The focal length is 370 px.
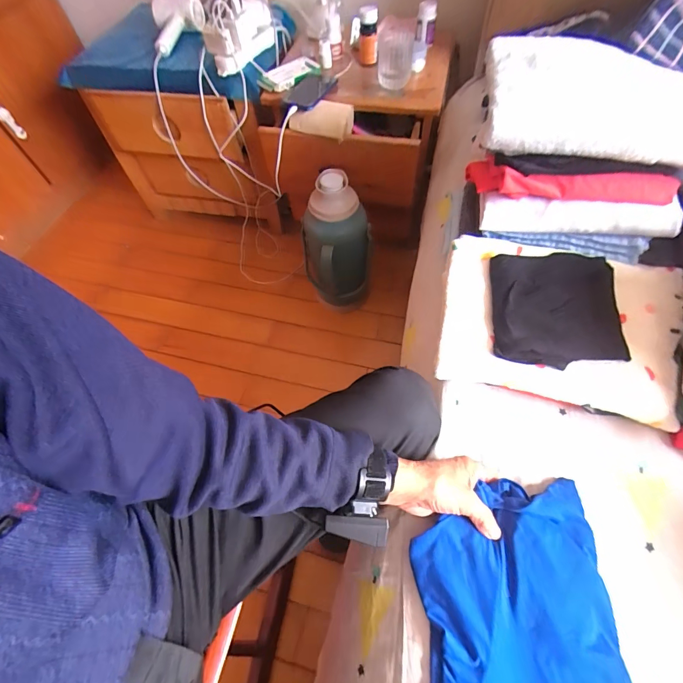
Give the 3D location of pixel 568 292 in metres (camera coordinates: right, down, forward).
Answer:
(0.302, -0.065, 0.495)

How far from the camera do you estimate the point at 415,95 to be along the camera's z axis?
854mm

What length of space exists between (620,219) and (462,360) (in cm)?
29.6

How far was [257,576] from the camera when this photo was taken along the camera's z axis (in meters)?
0.442

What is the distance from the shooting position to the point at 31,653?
0.684 feet

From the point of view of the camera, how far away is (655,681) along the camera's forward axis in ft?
1.213

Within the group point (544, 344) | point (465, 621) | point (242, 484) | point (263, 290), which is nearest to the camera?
point (242, 484)

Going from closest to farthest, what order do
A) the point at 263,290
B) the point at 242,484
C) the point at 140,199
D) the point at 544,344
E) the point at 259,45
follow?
the point at 242,484 < the point at 544,344 < the point at 259,45 < the point at 263,290 < the point at 140,199

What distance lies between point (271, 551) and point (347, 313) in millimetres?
734

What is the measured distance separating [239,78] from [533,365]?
0.848m

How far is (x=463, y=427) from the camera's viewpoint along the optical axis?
0.506 metres

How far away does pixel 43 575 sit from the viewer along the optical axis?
0.726 ft

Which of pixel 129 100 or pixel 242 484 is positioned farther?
pixel 129 100

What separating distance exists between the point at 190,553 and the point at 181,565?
15mm

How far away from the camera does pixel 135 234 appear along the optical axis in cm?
132.1

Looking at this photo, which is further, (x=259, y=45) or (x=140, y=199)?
(x=140, y=199)

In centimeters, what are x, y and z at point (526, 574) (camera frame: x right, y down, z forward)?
(19.8, 24.9, 39.8)

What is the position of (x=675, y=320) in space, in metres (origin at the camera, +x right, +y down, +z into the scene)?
(0.458, -0.028, 0.511)

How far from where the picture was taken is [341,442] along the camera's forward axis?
386 millimetres

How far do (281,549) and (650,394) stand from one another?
0.493 metres

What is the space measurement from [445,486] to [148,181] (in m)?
1.267

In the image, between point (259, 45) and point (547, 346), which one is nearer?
point (547, 346)

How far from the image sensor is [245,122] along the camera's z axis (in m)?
0.852
